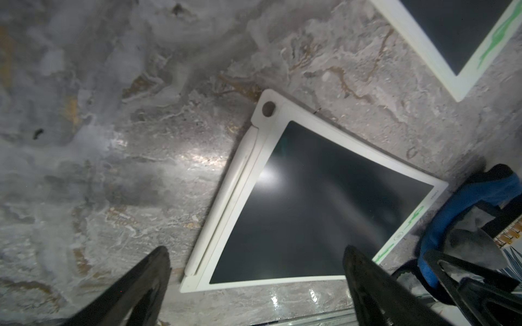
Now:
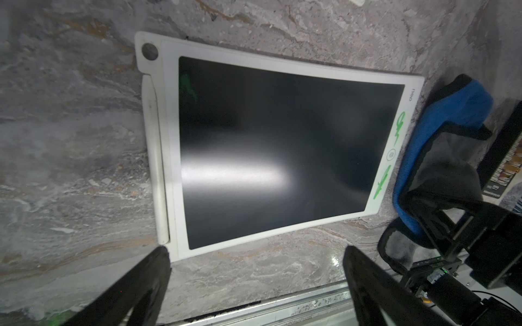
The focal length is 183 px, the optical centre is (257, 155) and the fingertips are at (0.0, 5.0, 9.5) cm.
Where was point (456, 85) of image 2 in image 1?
[497, 173]
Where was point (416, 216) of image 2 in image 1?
[435, 269]
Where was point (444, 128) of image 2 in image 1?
[477, 204]
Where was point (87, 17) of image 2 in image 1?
[251, 82]
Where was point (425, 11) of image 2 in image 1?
[497, 109]
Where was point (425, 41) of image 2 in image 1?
[487, 132]
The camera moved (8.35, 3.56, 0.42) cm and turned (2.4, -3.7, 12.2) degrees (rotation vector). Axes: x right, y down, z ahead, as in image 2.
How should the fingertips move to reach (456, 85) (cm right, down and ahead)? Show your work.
Same point in image 1: (497, 173)
Lens distortion: small
Without the rotation = (497, 173) rotated by (-2.4, 3.7, -12.2) degrees = (531, 125)
Shift in x = 531 - 456 = 75 px
Pixels from centre = 531 - 257 = 274 px
Depth = (focal length * move right - pixels from centre * move ahead) / shift = (183 * 8.35 - 274 * 0.42) / 75 = (1528.05 - 115.08) / 75 = 1412.97 / 75 = 18.8 cm
Right of the camera ≈ 20.6 cm
Down from the camera ≈ -6.8 cm
From the fingertips = (right, down, depth) - fingertips = (20.6, -6.8, 18.8) - (0.0, 5.0, 9.5) = (20.6, -11.8, 9.3) cm
Between the fingers? no
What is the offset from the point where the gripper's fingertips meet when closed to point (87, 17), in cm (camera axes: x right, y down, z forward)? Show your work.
Same point in image 1: (251, 82)
Lens distortion: small
Without the rotation = (251, 82) rotated by (-2.4, 3.7, -12.2) degrees = (249, 92)
Shift in x = 249 - 87 = 162 px
Pixels from centre = 249 - 257 = -8 px
Depth = (focal length * move right - pixels from centre * move ahead) / shift = (183 * 8.35 - (-8) * 0.42) / 162 = (1528.05 - (-3.36)) / 162 = 1531.41 / 162 = 9.5 cm
Right of the camera ≈ -8.9 cm
Down from the camera ≈ -6.7 cm
From the fingertips = (right, down, depth) - fingertips = (-8.9, -6.7, 9.5) - (0.0, 5.0, 9.5) = (-8.9, -11.7, 0.0) cm
Between the fingers? no
